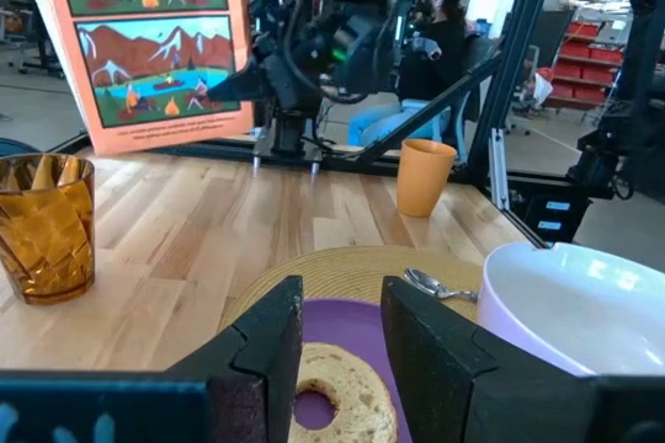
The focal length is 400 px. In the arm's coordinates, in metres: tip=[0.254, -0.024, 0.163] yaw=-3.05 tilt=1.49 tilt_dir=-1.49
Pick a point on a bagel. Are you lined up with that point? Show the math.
Bagel: pixel (335, 374)
Going straight down, the gripper lands: below the image
Offset right in the image ≈ 0.021 m
Offset up in the image ≈ 0.118 m
Image right, in the arm's axes = (cos(yaw), sin(yaw)) = (cos(-3.05), sin(-3.05)) = (-0.996, -0.091)
Image up, in the arm's axes = (-sin(yaw), cos(yaw)) = (0.091, -0.996)
Move = offset right * image right + offset up * image up = 0.021 * (-0.996, -0.091) + 0.118 * (0.091, -0.996) = (-0.010, -0.119) m
Goal = tip + move = (0.254, -0.024) + (-0.010, -0.119) = (0.244, -0.143) m
Length of the move = sqrt((-0.010)^2 + (-0.119)^2) = 0.119 m
Lined up (within 0.02 m)? 0.119 >= 0.02, so no
